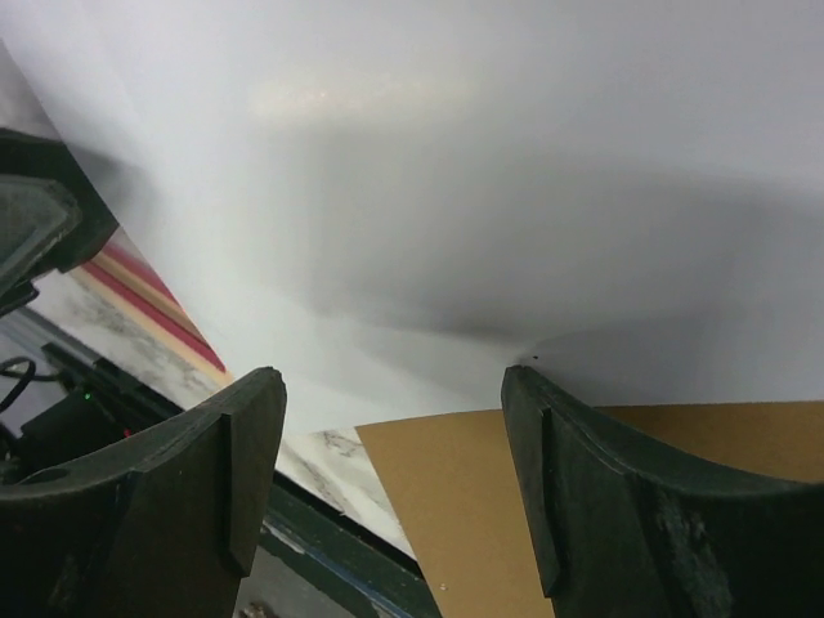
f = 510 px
- how far till the fingertips are even with the white sheet at pixel (x=393, y=200)
- about 3.6cm
